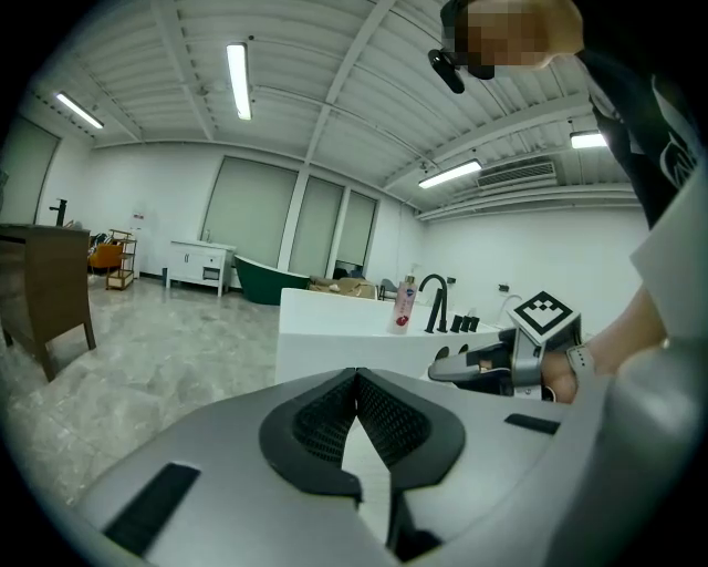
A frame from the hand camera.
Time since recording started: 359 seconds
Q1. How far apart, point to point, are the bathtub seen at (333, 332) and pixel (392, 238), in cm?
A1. 379 centimeters

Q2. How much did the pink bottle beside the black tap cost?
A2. Can't tell from the photo.

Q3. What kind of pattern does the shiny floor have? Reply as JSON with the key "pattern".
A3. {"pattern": "marbled"}

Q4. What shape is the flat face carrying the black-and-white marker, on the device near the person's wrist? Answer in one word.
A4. Square

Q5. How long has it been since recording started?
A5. It has been 359 seconds since recording started.

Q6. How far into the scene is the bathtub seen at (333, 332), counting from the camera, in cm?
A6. 49 centimeters

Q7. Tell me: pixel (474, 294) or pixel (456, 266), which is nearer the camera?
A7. pixel (474, 294)

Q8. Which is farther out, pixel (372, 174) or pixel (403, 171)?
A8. pixel (372, 174)

